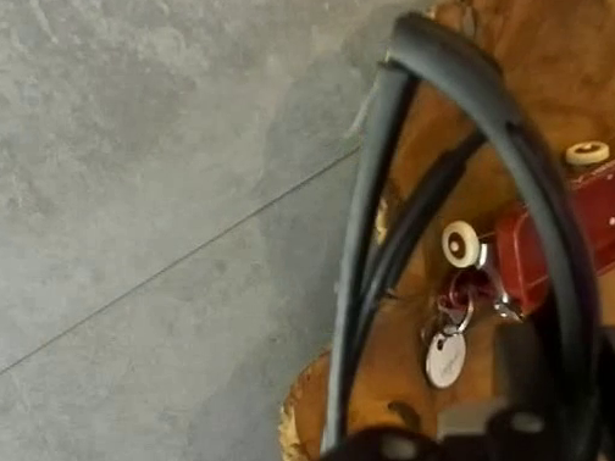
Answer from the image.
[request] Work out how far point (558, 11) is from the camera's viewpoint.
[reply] 387 mm
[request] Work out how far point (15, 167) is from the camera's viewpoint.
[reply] 322 mm
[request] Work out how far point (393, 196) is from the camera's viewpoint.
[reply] 348 mm
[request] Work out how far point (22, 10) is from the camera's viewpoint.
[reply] 313 mm
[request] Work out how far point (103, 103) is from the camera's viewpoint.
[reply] 332 mm
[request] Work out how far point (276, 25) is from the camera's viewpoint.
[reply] 360 mm
